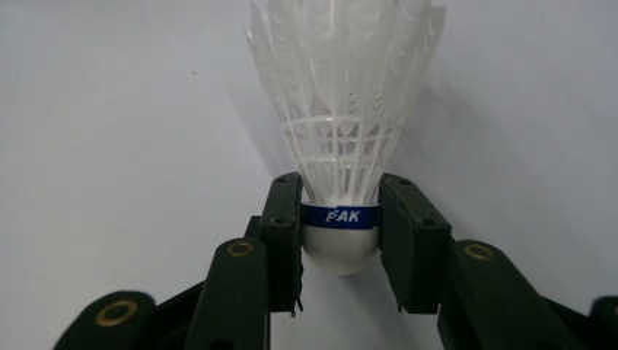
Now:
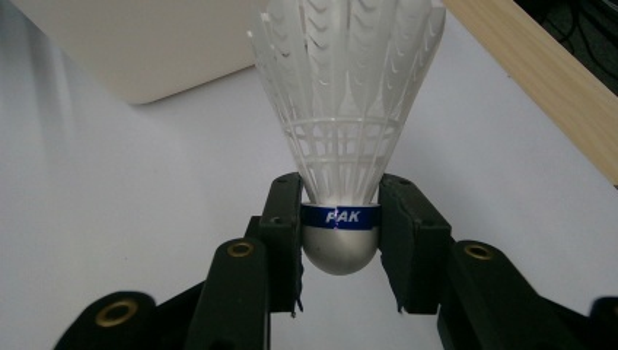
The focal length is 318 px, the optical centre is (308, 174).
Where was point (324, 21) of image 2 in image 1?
moved
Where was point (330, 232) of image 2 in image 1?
moved
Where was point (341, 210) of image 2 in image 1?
moved
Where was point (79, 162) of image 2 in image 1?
out of view
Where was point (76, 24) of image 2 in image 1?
out of view
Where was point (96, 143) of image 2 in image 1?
out of view
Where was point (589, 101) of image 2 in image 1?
out of view
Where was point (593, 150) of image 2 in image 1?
out of view
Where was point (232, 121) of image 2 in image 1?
out of view
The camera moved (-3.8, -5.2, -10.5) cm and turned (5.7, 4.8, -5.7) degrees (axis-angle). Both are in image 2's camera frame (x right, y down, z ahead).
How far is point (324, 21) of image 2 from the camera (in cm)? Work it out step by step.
Same point in image 1: it moved, so can't triangulate
Depth by eye ~ 7.5 cm
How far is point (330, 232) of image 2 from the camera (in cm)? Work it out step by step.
Same point in image 1: it moved, so can't triangulate
Depth by eye ~ 8.8 cm
